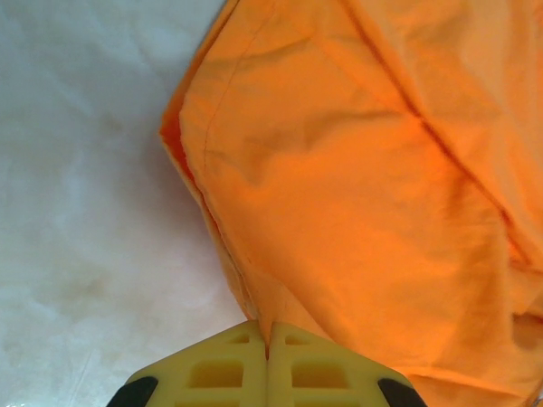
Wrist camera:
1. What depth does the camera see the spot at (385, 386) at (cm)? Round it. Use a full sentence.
The range from the camera to the spot at (385, 386) is 6 cm.
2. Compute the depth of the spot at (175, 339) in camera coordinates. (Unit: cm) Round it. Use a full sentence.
Measured from the camera, the spot at (175, 339) is 19 cm away.
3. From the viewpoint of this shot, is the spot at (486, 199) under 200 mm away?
no
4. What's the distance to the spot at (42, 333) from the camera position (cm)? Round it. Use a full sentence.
From where the picture was taken, the spot at (42, 333) is about 16 cm away.
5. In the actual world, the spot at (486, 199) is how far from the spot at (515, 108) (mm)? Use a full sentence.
The vector from the spot at (486, 199) to the spot at (515, 108) has a length of 102 mm.
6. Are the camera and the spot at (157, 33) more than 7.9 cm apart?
yes
